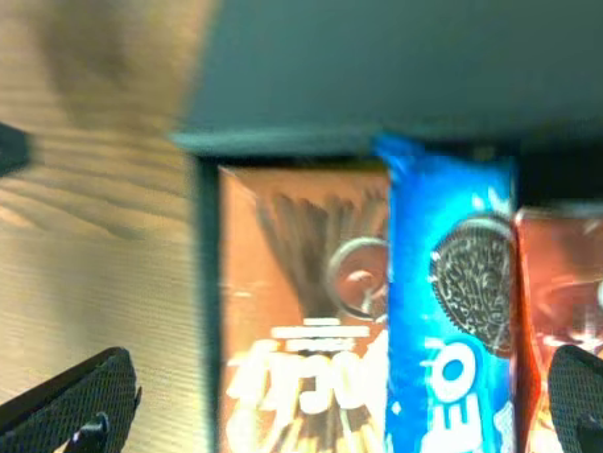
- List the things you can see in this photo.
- Colourful packets, dark box, wooden surface, gripper fingers
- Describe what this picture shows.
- A blurry close-up shows a dark box holding brown, blue and red packets on a wooden surface, with gripper fingertips at the lower corners.
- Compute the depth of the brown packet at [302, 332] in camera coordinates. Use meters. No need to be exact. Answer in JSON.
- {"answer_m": 0.17}
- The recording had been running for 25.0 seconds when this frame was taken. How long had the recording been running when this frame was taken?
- It had been running for 25.0 seconds.
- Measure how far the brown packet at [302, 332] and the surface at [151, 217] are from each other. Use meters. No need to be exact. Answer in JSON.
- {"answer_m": 0.15}
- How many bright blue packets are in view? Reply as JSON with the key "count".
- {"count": 1}
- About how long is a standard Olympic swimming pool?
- An Olympic swimming pool is 50 metres long.
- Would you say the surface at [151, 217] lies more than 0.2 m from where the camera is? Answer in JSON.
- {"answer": true}
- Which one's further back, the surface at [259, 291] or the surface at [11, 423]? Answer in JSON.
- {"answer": "surface at [259, 291]"}
